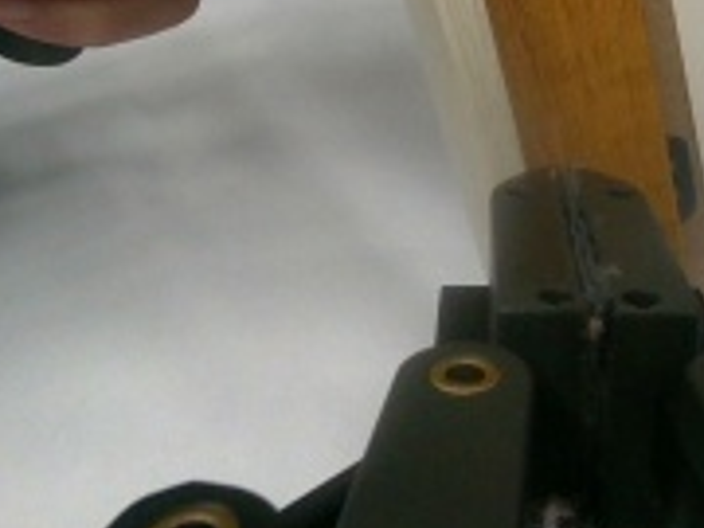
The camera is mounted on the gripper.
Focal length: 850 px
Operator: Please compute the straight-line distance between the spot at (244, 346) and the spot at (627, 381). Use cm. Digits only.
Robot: 14.1
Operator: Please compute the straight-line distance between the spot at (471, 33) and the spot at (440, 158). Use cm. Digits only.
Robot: 14.4
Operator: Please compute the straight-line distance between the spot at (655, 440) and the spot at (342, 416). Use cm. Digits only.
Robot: 11.9
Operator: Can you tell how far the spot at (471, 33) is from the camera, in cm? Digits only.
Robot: 8.5
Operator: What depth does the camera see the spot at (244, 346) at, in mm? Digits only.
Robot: 207
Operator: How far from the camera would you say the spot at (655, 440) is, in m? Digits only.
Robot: 0.077
